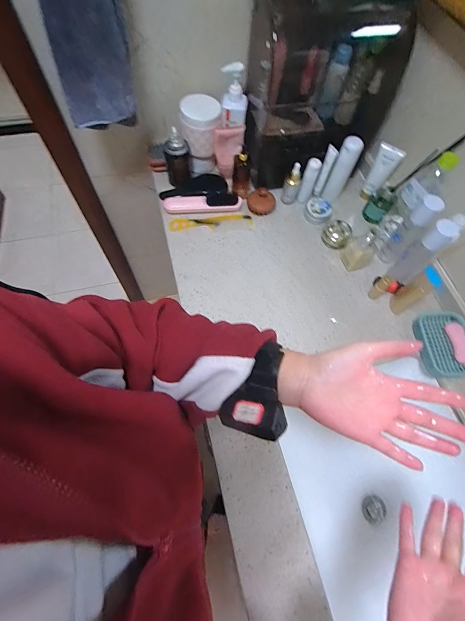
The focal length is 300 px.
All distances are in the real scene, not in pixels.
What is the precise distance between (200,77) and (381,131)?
0.49m

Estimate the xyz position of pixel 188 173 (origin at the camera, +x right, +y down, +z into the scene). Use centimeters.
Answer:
(-12.4, -38.2, 83.0)

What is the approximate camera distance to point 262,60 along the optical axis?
2.172ft

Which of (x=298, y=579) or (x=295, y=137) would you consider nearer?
(x=298, y=579)

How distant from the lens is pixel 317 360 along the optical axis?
29.9cm

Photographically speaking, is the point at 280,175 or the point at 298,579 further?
the point at 280,175

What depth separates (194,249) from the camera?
0.73 m

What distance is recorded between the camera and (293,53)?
0.62 m

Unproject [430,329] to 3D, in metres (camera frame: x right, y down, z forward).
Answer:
(0.439, 0.042, 0.656)

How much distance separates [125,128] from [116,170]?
0.493 feet

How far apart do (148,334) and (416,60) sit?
2.725 ft

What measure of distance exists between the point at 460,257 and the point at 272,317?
16.65 inches

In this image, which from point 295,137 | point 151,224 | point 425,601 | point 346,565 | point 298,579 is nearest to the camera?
point 425,601

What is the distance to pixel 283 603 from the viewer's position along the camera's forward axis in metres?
0.45

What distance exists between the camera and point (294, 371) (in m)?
0.30

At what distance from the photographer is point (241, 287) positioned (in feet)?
2.27

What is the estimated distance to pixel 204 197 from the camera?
0.78m

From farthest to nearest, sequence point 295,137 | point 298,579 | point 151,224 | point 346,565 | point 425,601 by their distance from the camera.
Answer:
point 151,224 > point 295,137 > point 346,565 > point 298,579 > point 425,601

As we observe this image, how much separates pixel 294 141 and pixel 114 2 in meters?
0.43

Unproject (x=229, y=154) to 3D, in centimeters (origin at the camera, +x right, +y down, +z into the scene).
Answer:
(-0.8, -41.0, 78.1)

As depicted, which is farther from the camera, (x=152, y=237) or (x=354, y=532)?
(x=152, y=237)

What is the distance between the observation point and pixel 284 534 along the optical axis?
485 millimetres

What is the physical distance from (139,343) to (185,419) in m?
0.10
